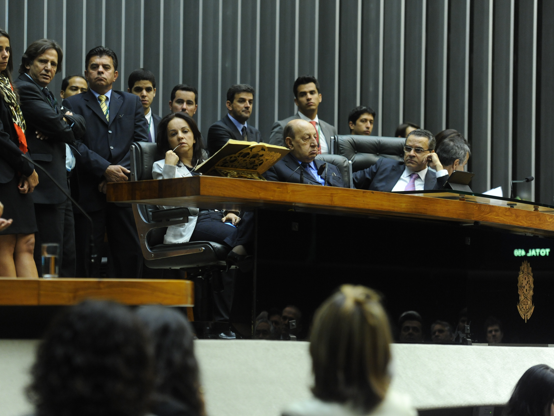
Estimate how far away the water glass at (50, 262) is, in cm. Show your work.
Edges: (50, 243), (50, 277)
Real size: about 13.9 cm
Apparent size = 277 - 243 = 34 px
Focal length: about 2200 px
Distance from the camera = focal length * real size / apparent size = 2200 * 13.9 / 34 = 899.4 cm
